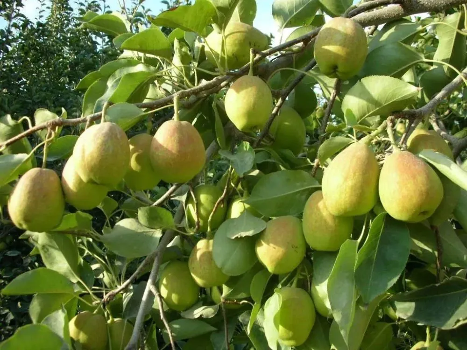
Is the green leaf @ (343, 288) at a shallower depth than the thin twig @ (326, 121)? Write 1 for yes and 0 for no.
1
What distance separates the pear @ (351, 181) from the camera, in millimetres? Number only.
689
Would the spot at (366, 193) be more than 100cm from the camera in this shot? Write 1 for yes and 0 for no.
0
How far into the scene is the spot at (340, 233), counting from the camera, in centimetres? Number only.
73.5
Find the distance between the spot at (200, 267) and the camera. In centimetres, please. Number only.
85.5
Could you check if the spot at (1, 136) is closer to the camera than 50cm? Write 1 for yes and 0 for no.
0
